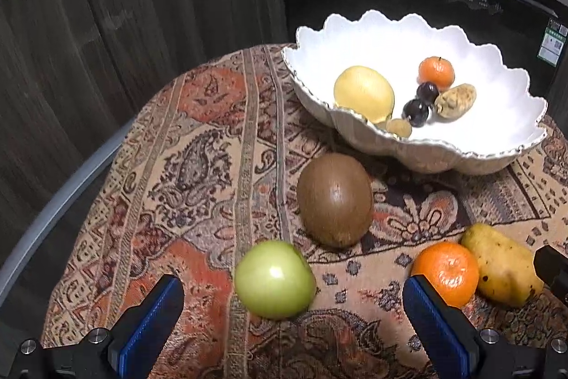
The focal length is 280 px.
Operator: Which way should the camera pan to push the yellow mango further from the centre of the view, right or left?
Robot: left
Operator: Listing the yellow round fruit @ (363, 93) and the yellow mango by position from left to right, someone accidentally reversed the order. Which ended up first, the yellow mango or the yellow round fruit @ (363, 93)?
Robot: the yellow mango
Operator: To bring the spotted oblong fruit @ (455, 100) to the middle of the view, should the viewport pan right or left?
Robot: right
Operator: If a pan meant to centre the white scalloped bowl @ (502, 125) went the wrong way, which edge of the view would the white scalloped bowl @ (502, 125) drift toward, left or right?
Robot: right
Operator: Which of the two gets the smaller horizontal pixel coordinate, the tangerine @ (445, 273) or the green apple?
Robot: the green apple
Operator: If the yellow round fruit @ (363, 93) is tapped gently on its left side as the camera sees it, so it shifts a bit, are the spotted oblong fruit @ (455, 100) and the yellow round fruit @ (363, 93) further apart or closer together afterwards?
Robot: closer together
